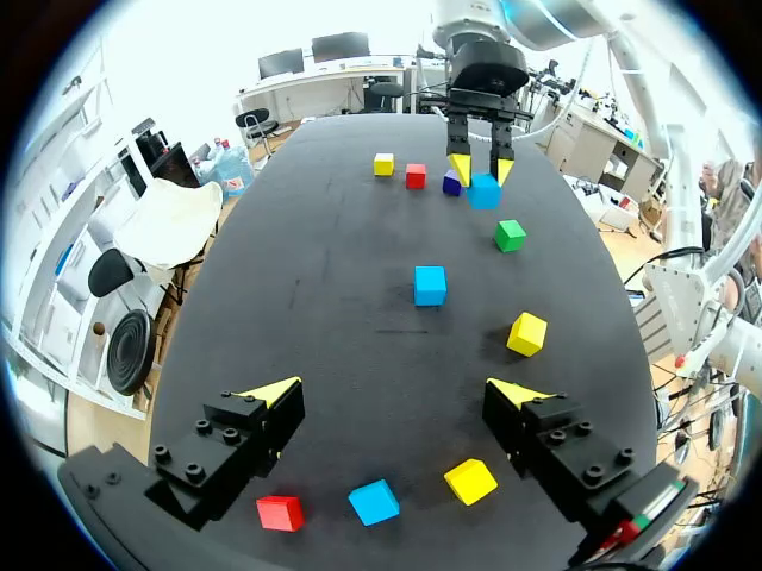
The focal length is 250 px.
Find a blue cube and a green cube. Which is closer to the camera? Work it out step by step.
Blue cube: at (430, 280), depth ≈ 25.3 cm
Green cube: at (508, 232), depth ≈ 29.1 cm
Comparison: 25.3 < 29.1
Answer: blue cube
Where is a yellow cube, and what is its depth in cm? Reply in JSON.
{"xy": [469, 478], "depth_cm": 15.0}
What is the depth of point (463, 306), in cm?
27.0
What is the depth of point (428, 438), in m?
0.197
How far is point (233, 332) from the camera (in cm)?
25.0
